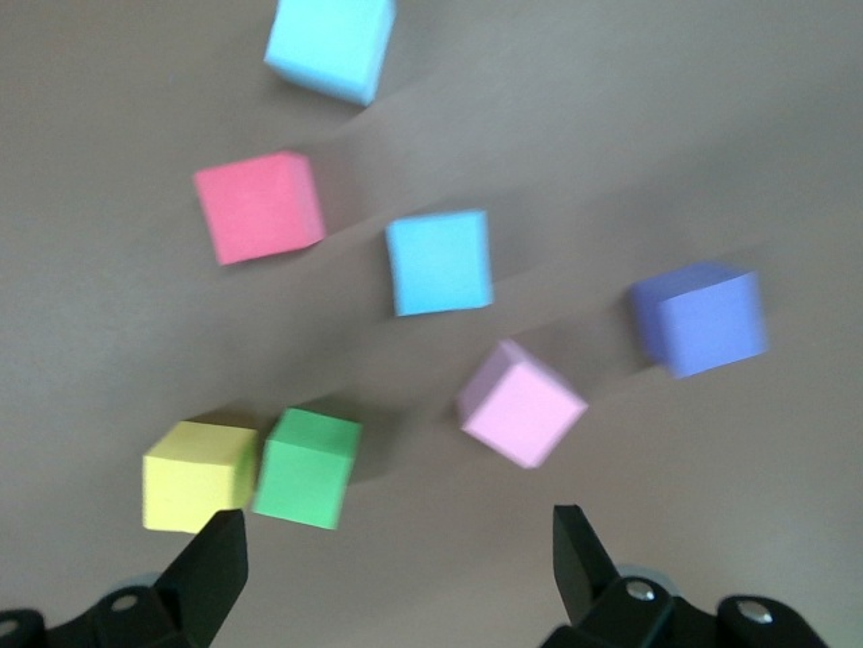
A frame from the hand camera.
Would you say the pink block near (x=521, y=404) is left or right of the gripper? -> right
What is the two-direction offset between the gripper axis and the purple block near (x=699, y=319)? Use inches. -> 7.7in right, then 1.6in up
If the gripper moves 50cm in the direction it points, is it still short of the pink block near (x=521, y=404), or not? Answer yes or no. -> no
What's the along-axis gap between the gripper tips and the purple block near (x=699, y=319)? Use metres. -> 0.198m
